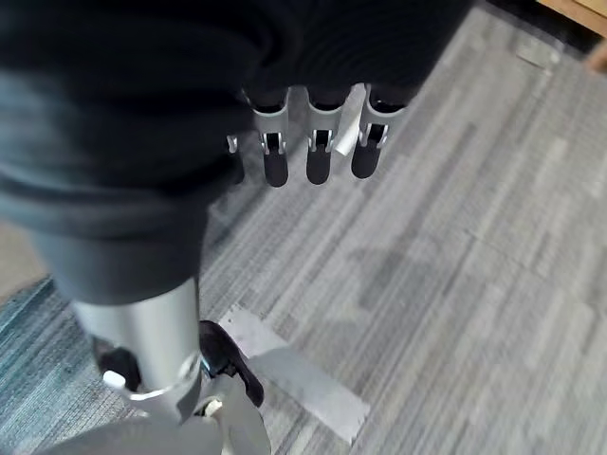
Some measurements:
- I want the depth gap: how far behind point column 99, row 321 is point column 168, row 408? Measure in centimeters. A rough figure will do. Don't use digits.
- four centimetres
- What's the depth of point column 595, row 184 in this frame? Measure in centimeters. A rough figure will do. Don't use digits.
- seventy-two centimetres
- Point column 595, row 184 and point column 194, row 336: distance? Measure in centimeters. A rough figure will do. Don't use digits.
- one hundred one centimetres
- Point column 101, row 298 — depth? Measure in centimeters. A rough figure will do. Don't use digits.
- seven centimetres
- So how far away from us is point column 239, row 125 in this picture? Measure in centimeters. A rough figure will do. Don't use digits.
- seven centimetres
